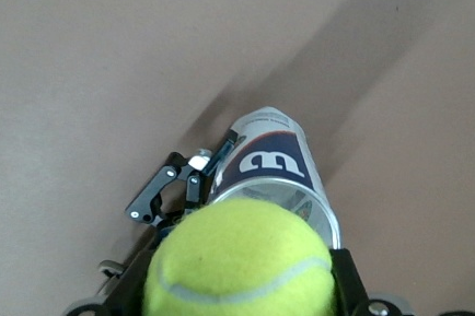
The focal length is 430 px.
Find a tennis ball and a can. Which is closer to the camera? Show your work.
Tennis ball: at (239, 301), depth ≈ 11.2 cm
Can: at (270, 165), depth ≈ 22.5 cm
Compare the depths: 11.2 < 22.5
Closer to the camera: tennis ball
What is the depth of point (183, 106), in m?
0.401
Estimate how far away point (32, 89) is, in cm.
38.3
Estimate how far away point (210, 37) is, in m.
0.383
